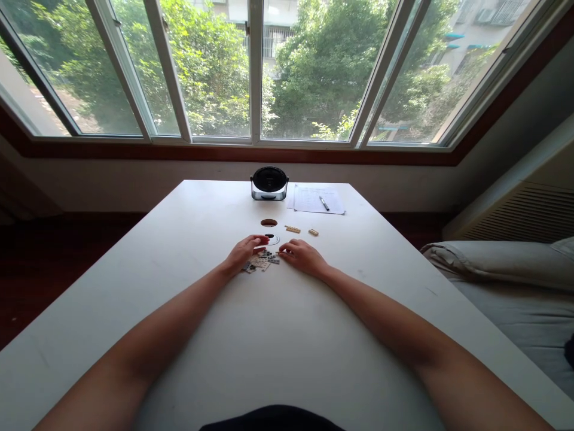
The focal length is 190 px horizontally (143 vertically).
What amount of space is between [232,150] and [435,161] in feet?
5.522

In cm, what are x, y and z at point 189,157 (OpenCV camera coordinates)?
(-76.9, -59.7, 138.1)

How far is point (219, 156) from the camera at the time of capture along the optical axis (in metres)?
1.365

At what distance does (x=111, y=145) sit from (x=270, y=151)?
1.188 m

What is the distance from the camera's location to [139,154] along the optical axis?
1.333 metres

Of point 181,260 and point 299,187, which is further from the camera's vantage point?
point 299,187

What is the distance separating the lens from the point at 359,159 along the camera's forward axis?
145.7 cm

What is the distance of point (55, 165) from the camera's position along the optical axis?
1442mm

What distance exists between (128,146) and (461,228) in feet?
9.775

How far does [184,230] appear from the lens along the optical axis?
1.937ft

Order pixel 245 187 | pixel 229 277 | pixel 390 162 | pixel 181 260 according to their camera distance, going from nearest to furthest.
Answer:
1. pixel 229 277
2. pixel 181 260
3. pixel 245 187
4. pixel 390 162

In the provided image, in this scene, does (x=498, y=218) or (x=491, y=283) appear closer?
(x=491, y=283)

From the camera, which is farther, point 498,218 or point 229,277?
point 498,218

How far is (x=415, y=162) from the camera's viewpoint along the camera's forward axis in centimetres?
167.1

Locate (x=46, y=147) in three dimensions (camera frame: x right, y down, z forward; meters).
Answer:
(-1.909, -0.719, 1.287)

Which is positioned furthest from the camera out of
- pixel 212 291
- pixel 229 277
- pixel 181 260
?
pixel 181 260

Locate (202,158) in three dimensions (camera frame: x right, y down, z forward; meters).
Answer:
(-0.679, -0.595, 1.413)

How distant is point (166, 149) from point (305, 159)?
103.1cm

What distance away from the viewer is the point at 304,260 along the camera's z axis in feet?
1.540

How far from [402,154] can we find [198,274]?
1.733 metres

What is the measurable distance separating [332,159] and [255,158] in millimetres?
577

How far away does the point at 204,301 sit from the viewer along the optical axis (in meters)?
0.362

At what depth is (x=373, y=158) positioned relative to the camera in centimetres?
148.3
